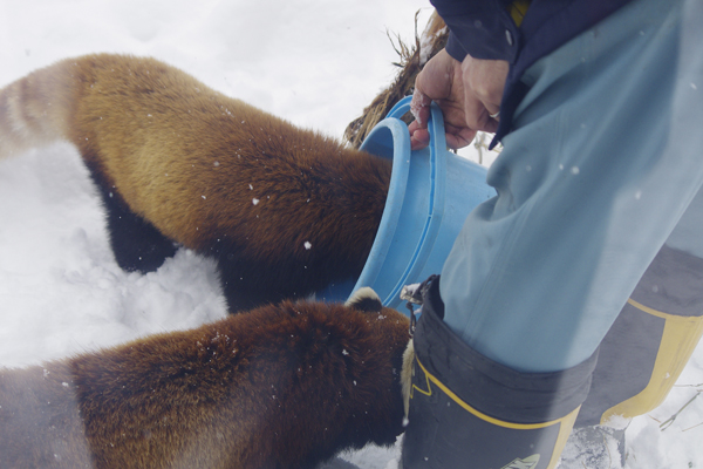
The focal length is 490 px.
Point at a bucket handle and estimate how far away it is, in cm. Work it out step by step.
Location: (435, 195)
Endpoints: (393, 305), (432, 103)
Span in pixels = √((432 − 393)² + (305 − 103)²) = 206 px
Physical span ≈ 25.5 cm
Depth = focal length × physical span ÷ span in pixels = 490 × 25.5 ÷ 206 = 60.7 cm
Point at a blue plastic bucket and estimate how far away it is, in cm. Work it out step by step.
Location: (415, 206)
Endpoints: (387, 305), (438, 108)
Span in pixels = √((438 − 387)² + (305 − 108)²) = 203 px
Physical span ≈ 26.5 cm
Depth = focal length × physical span ÷ span in pixels = 490 × 26.5 ÷ 203 = 64.0 cm
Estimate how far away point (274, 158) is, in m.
0.671
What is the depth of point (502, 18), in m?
0.361
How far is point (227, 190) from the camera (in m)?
0.663
